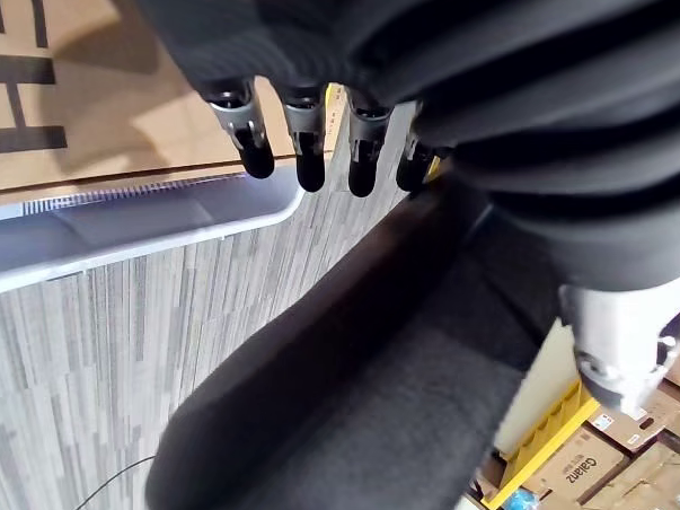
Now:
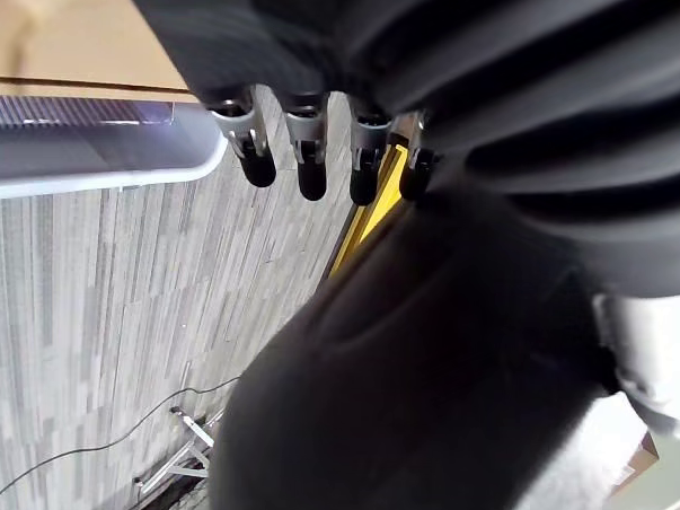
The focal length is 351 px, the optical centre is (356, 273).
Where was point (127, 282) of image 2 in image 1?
[205, 302]
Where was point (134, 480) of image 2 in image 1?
hidden
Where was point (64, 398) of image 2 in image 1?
[151, 407]
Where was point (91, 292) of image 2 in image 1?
[175, 313]
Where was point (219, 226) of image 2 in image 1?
[282, 247]
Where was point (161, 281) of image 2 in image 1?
[232, 300]
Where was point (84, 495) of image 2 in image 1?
hidden
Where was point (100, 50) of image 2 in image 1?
[225, 138]
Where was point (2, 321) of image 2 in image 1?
[104, 340]
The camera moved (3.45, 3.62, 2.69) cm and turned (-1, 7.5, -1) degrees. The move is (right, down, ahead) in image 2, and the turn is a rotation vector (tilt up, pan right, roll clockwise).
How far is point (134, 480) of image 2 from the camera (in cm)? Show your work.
Same point in image 1: hidden, so can't triangulate
Depth by eye ≈ 162.2 cm
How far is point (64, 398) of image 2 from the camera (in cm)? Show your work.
Same point in image 1: (151, 407)
Lens distortion: small
With the camera's turn undone = (151, 407) rotated by (1, -7.5, 1) degrees = (83, 408)
Disparity in x = 83 - 64 = 19 px
Pixels from centre = 83 - 356 = -273 px
Depth = (focal length · move right - pixels from centre · move ahead) / disparity = (351 · 3.45 - (-273) · 2.69) / 19 = (1210.95 - (-734.37)) / 19 = 1945.32 / 19 = 102.4 cm
